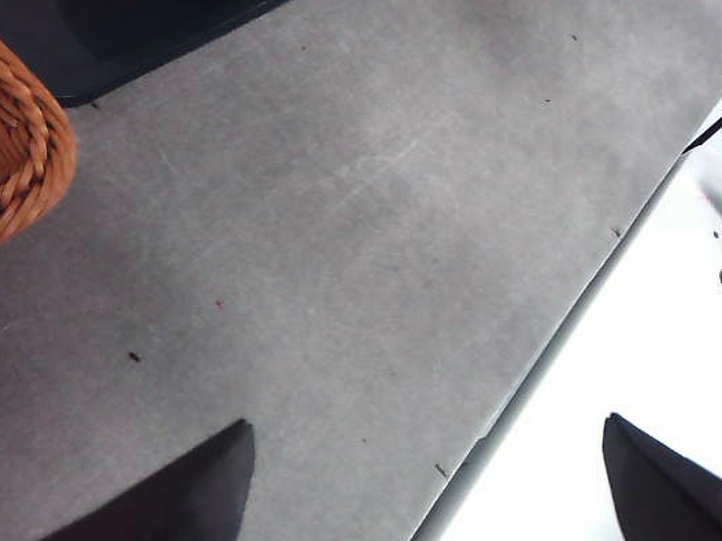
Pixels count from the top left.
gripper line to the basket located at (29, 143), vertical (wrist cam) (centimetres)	4.0 up
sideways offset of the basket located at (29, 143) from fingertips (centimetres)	14.3 left
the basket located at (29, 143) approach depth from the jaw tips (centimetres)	11.9
